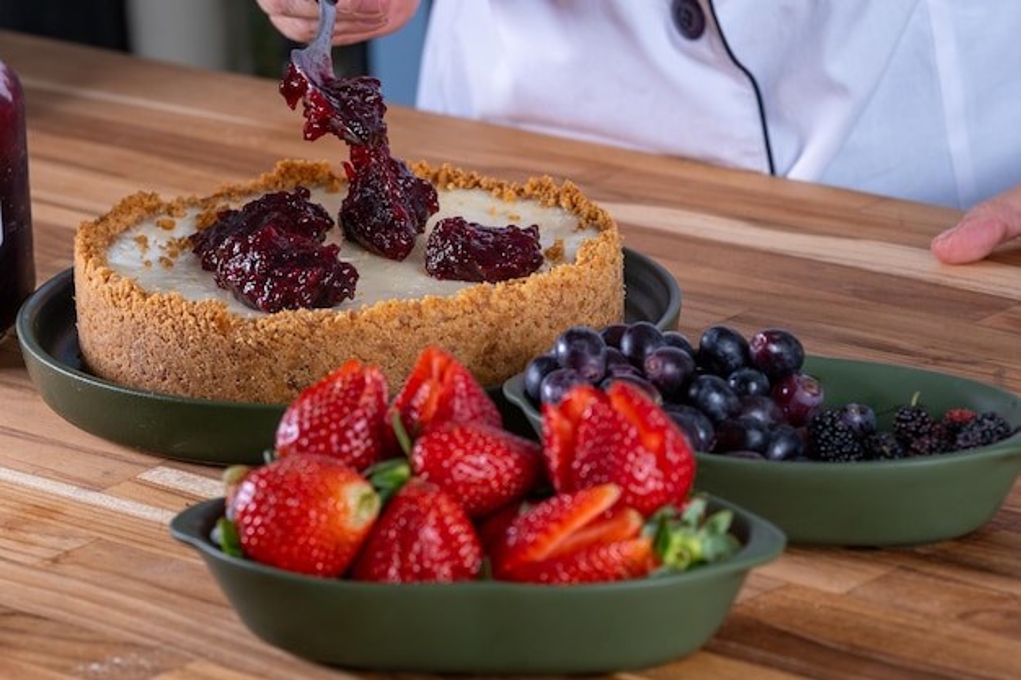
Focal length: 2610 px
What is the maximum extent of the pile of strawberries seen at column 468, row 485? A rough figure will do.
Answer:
0.16 m
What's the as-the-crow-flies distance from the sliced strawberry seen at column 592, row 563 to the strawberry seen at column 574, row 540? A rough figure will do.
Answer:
0.01 m
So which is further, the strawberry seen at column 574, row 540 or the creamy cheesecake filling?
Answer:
the creamy cheesecake filling
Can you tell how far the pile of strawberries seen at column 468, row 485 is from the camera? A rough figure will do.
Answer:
0.83 m
